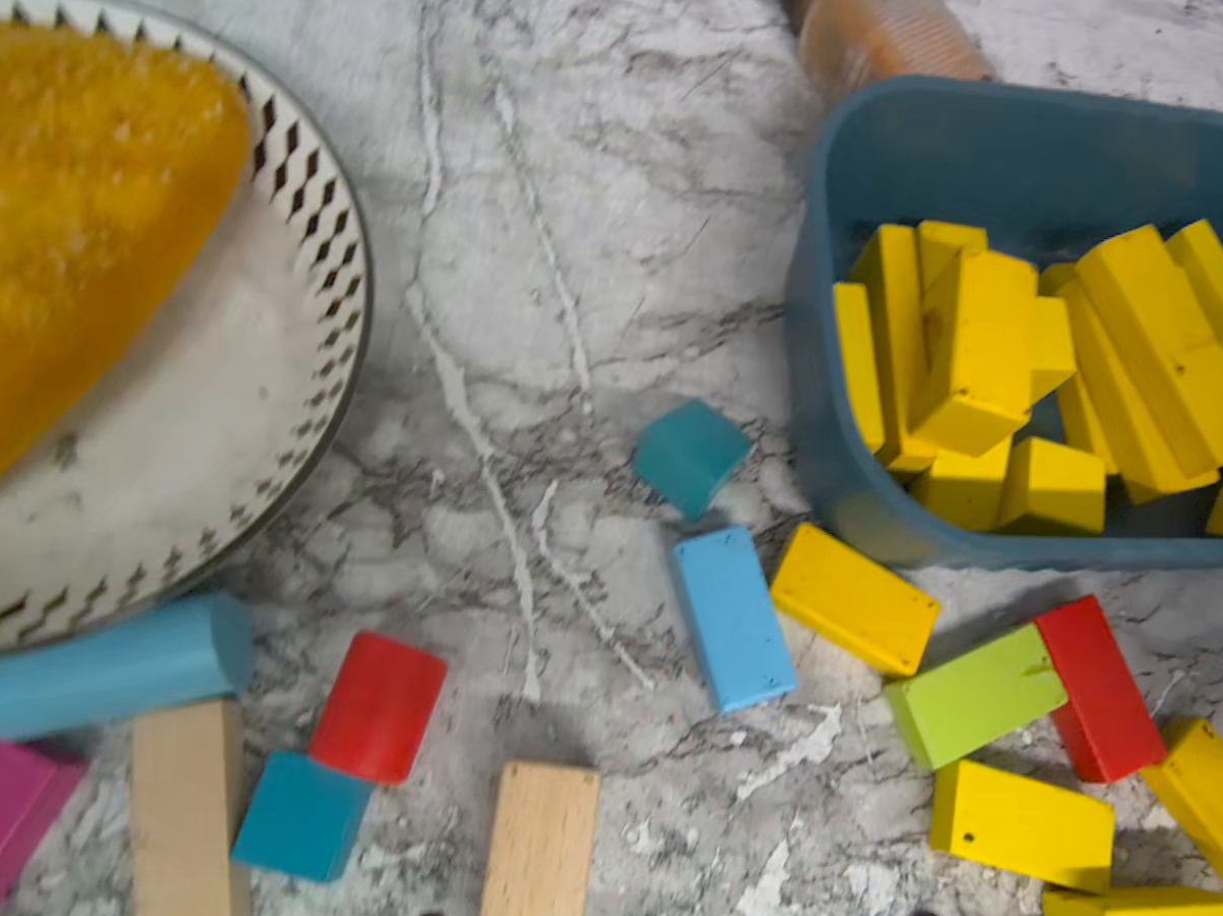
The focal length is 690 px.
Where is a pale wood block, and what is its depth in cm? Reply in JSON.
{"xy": [545, 819], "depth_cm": 19.4}
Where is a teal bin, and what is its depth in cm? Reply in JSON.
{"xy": [1055, 169], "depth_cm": 27.2}
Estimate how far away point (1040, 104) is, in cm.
24.5
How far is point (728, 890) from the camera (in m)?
0.224
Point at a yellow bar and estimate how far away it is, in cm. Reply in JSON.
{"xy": [1212, 424], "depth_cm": 24.4}
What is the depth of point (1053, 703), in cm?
24.4
